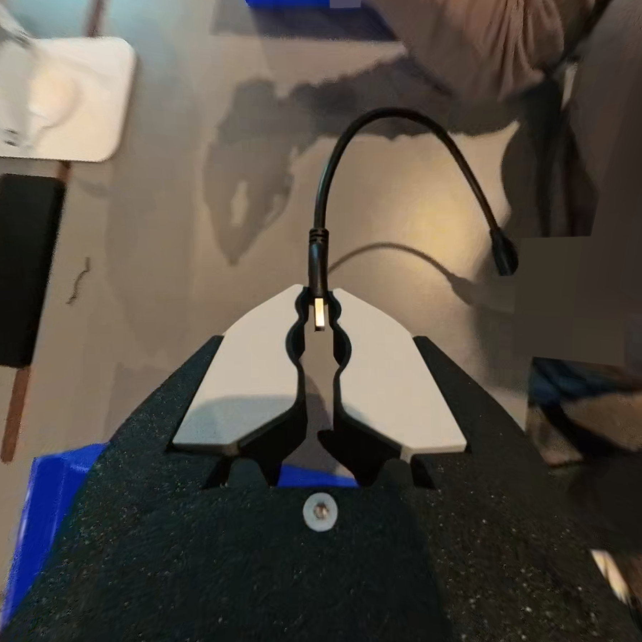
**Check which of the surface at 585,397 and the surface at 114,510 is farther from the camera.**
The surface at 585,397

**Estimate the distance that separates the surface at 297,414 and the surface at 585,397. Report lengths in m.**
Approximately 0.503 meters

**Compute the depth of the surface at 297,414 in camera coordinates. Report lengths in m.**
Approximately 0.071 meters

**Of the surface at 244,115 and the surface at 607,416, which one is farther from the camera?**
The surface at 607,416

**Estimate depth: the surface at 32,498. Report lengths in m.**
Approximately 0.249 meters

